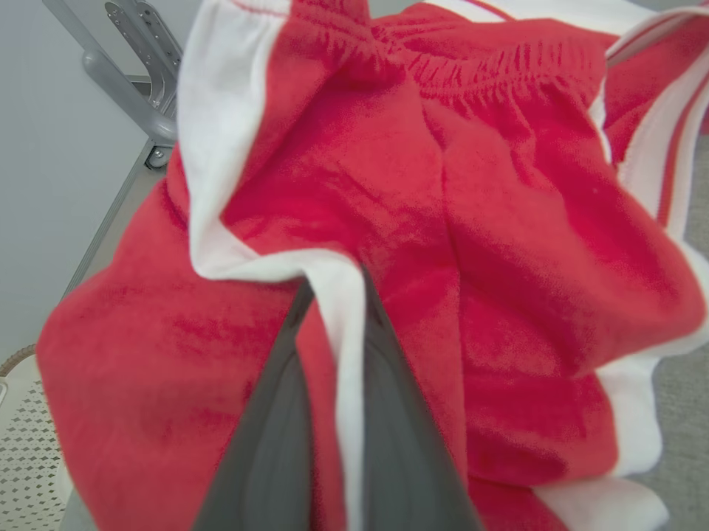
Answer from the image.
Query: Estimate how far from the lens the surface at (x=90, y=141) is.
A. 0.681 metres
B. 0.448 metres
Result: B. 0.448 metres
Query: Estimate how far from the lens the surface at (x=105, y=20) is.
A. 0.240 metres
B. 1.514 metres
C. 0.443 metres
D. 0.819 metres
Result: C. 0.443 metres
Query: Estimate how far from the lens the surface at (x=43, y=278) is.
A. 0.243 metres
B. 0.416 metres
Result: B. 0.416 metres
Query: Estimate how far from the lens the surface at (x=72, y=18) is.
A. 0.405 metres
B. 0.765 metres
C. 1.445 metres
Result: A. 0.405 metres
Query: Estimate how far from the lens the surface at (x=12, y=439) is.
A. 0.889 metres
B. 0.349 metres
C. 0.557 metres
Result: B. 0.349 metres
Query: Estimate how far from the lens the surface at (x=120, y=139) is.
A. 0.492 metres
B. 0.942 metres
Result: A. 0.492 metres
